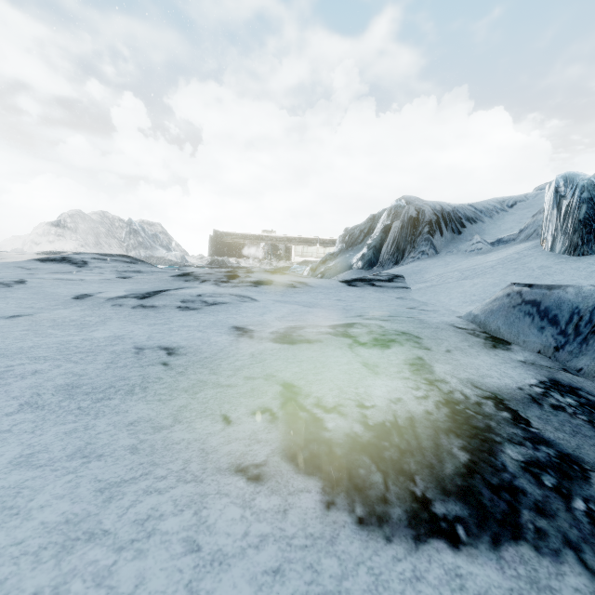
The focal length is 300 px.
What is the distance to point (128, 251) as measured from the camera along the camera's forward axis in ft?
114

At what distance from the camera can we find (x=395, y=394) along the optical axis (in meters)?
1.43

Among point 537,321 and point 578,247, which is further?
point 578,247

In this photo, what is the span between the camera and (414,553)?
0.75 metres

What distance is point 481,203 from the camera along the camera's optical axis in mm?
12703

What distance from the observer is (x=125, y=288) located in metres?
5.30

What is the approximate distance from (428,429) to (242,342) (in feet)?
4.35

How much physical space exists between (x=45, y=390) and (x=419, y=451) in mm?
1690

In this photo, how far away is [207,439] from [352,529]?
57 cm

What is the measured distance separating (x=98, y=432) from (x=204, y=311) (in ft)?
7.15

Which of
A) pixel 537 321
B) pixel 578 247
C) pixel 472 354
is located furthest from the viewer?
pixel 578 247

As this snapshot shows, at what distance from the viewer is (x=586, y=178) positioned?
5.39 meters

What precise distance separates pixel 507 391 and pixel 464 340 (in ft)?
3.03

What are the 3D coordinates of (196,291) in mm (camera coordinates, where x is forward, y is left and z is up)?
(4406, 1494, 90)

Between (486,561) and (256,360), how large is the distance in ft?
4.31

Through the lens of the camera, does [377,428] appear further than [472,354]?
No

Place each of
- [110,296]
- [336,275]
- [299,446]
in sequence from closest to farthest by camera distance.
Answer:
1. [299,446]
2. [110,296]
3. [336,275]

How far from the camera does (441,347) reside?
7.35ft

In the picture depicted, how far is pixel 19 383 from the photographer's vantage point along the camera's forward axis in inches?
57.5

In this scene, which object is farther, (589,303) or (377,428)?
(589,303)

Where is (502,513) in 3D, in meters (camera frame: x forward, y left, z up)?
(0.89, -0.61, -0.65)

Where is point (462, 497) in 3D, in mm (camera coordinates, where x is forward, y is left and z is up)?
(924, -513, -622)

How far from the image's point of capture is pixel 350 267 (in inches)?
539
